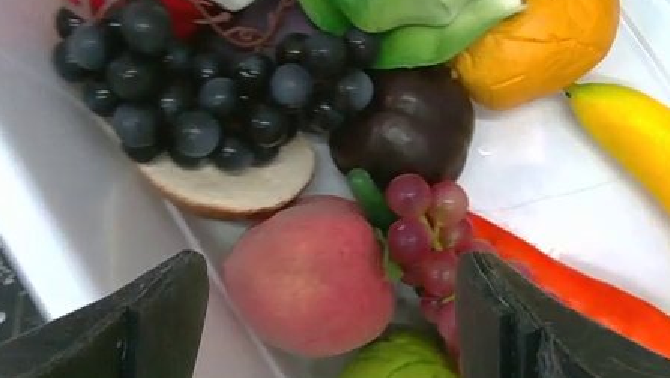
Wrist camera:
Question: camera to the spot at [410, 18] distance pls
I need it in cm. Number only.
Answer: 26.7

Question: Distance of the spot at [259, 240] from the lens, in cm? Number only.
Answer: 26.7

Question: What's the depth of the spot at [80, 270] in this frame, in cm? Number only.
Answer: 19.0

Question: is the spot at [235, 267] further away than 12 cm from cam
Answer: yes

